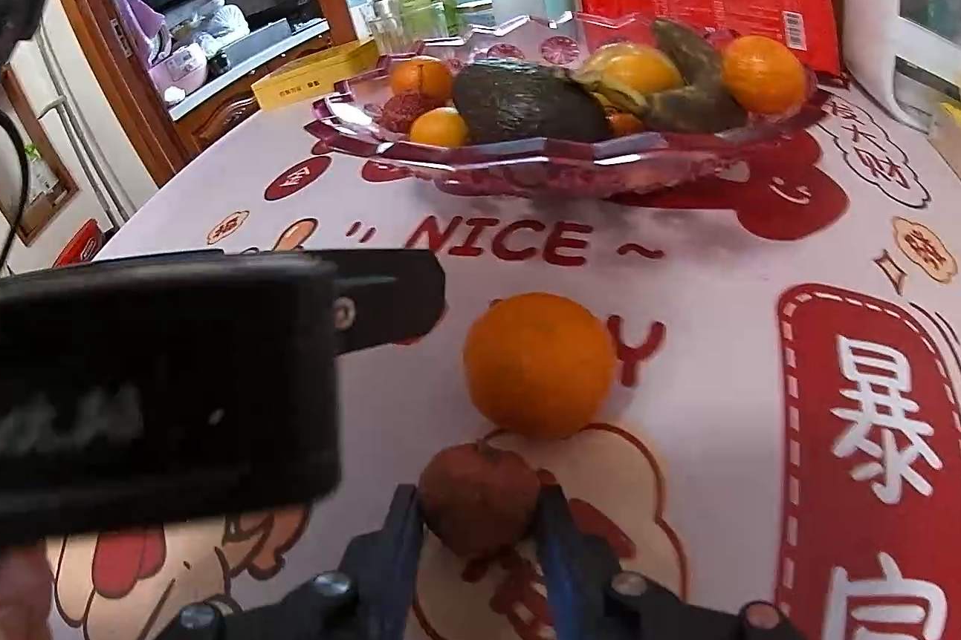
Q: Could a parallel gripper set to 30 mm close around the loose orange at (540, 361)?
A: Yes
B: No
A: B
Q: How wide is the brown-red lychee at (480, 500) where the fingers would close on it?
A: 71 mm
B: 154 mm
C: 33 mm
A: C
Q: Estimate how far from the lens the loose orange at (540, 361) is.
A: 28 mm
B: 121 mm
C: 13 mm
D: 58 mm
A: B
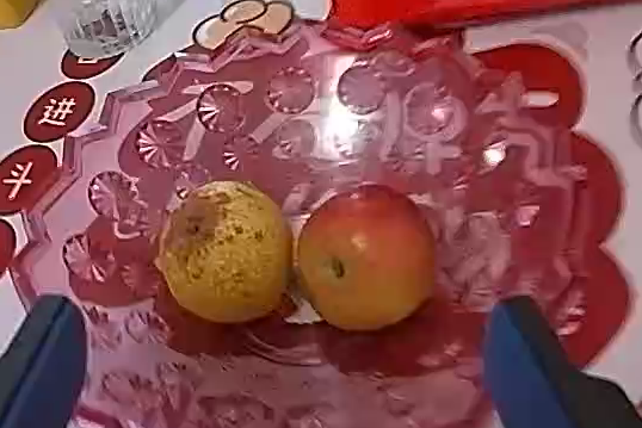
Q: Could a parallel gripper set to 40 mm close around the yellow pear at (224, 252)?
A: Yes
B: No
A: B
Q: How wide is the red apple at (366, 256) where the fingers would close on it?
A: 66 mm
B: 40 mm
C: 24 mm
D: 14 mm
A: A
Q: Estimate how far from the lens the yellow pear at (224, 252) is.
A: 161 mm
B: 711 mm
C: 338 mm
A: C
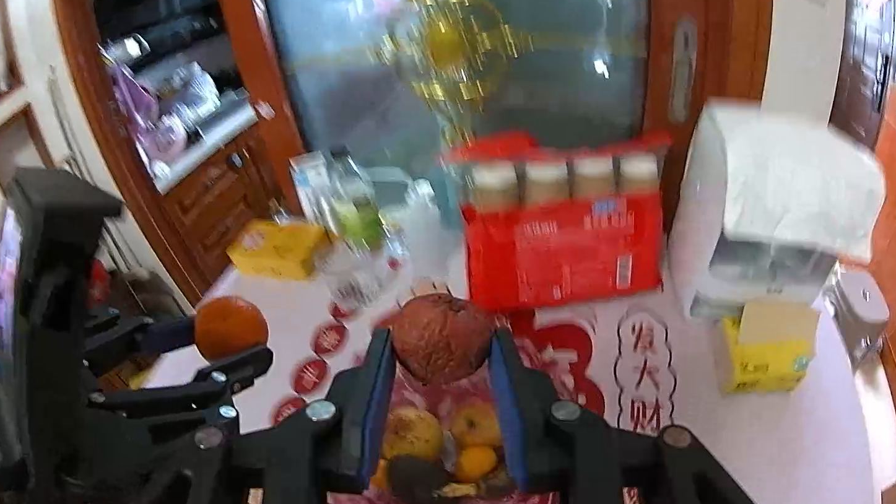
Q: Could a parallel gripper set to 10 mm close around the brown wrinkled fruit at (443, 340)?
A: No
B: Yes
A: A
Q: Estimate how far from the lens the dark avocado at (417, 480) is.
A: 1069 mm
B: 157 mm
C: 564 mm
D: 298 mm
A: D
